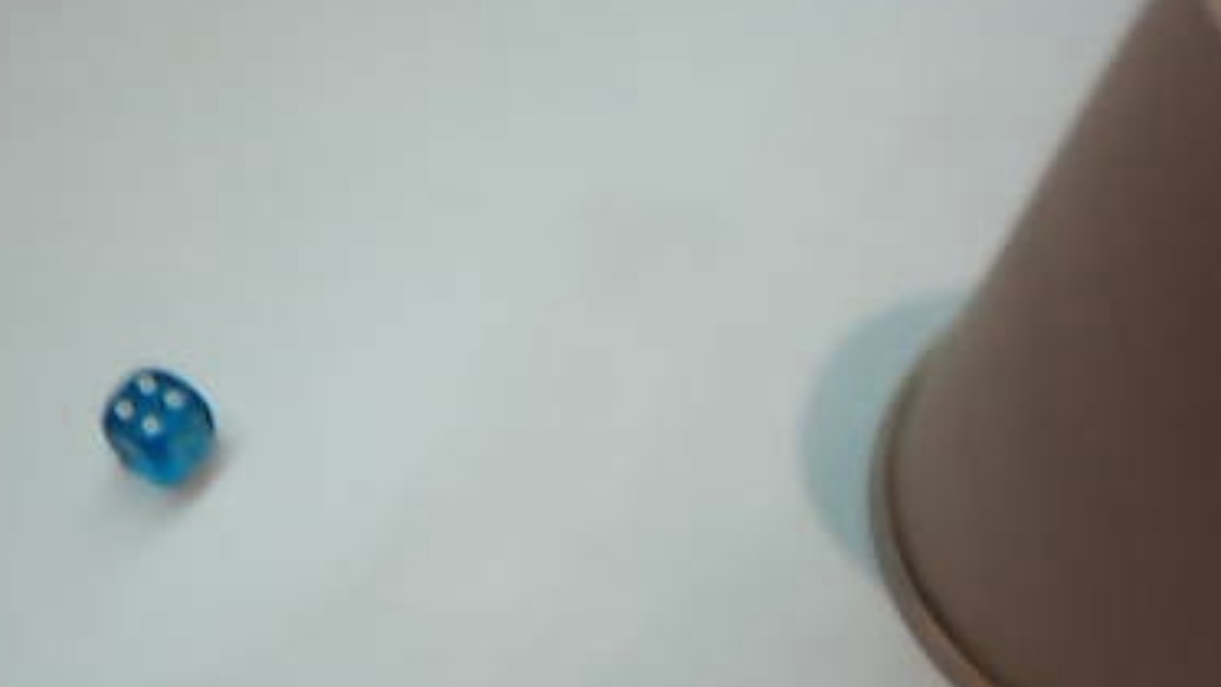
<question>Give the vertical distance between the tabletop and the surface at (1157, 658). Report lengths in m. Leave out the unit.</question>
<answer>0.025</answer>
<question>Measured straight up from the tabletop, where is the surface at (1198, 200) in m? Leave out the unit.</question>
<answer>0.080</answer>
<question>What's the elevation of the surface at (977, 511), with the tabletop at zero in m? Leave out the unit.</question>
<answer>0.024</answer>
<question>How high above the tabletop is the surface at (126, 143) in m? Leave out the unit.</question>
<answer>0.000</answer>
